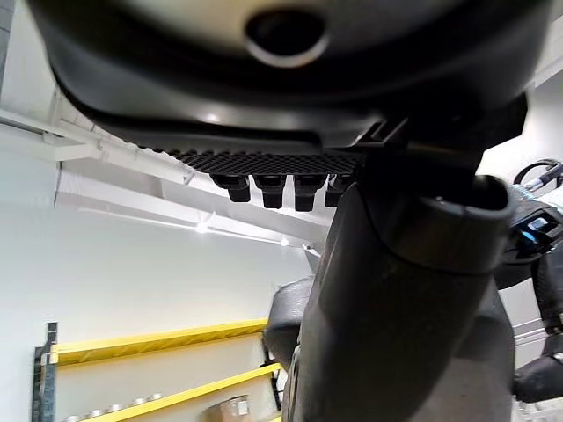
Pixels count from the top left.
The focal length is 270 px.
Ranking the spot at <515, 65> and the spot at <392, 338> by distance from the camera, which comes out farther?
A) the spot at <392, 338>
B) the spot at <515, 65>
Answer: A)
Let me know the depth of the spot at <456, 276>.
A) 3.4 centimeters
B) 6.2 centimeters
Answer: B)
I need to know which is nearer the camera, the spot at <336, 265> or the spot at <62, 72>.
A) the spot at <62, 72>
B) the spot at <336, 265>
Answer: A)
